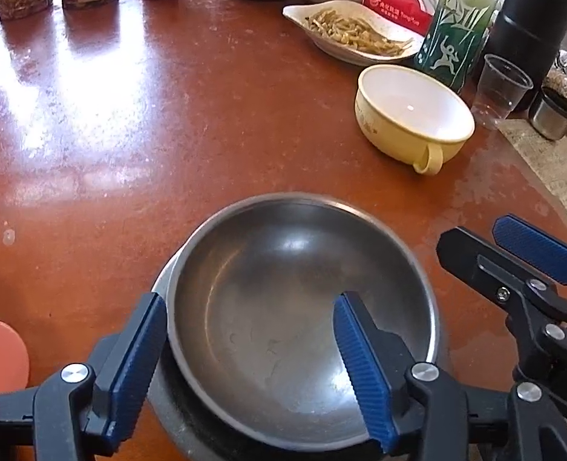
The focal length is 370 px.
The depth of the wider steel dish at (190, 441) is 12 centimetres.
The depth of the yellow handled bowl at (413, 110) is 33 centimetres.
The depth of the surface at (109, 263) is 21 centimetres.
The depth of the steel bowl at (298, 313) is 18 centimetres.
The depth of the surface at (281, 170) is 28 centimetres.
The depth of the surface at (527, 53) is 36 centimetres.
